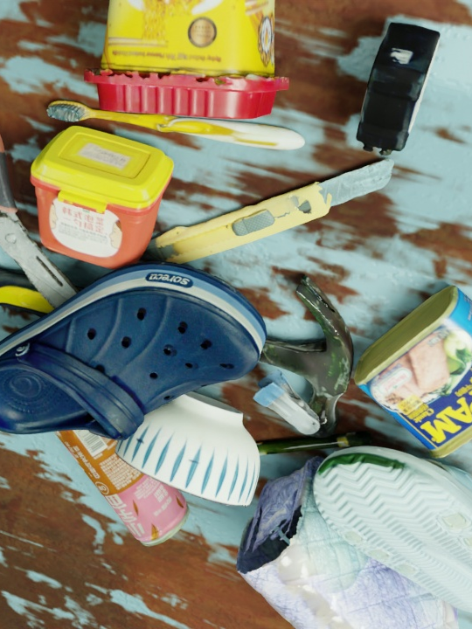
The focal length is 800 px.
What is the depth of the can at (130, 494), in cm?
70.9
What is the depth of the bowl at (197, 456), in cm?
64.1
